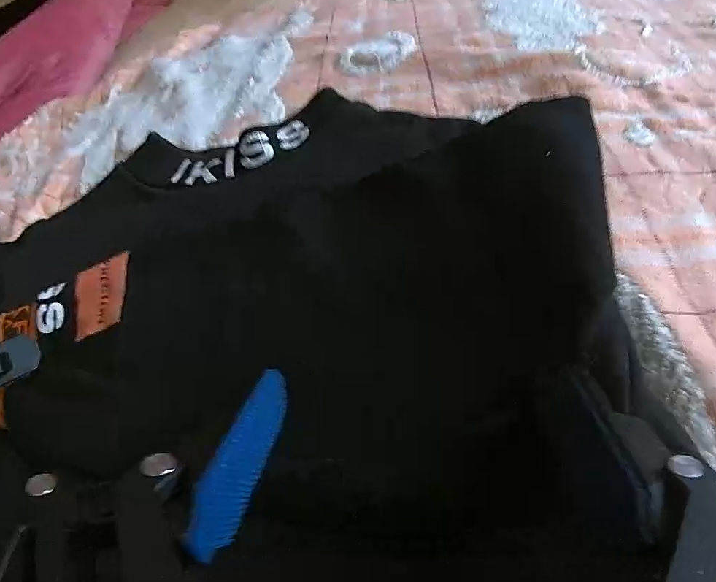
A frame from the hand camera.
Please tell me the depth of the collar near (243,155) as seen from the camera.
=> 24.4 centimeters
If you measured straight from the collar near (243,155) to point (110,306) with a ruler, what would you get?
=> 11.2 centimeters
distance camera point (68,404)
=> 17.0 centimeters
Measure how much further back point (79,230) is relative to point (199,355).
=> 8.3 centimeters
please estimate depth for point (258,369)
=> 16.5 centimeters
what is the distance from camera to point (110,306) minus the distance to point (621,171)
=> 4.0 centimeters
